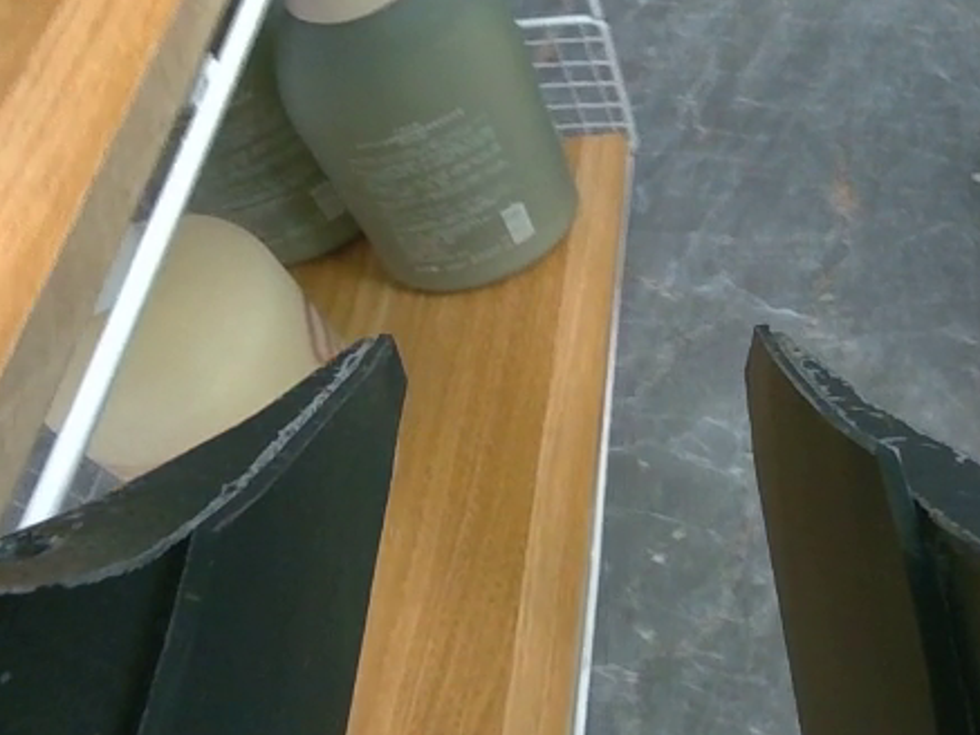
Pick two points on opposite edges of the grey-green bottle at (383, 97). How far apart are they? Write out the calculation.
Physical size ≈ 8.4 cm
Edge pixels: (307, 145), (513, 18)
Size in the image = sqrt((513 - 307)^2 + (145 - 18)^2) = 242 px
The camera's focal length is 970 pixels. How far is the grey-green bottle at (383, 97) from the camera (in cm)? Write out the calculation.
Depth = focal length * physical size / size in the image = 970 * 8.4 / 242 = 33.7 cm
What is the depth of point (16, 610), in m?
0.048
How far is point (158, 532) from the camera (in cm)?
7.5
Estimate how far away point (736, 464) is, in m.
0.346
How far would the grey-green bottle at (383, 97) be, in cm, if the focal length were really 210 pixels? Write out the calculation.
Depth = focal length * physical size / size in the image = 210 * 8.4 / 242 = 7.3 cm
